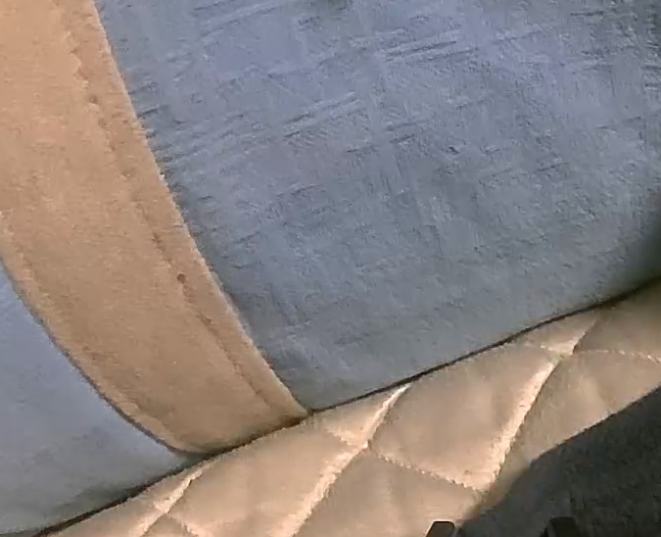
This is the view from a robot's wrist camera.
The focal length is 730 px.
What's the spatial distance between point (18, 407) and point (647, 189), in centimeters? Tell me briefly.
It comes to 18.1 cm.
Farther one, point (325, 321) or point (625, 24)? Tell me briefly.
Point (325, 321) is the more distant one.
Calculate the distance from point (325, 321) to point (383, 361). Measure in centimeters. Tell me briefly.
Best guess: 2.1 cm.
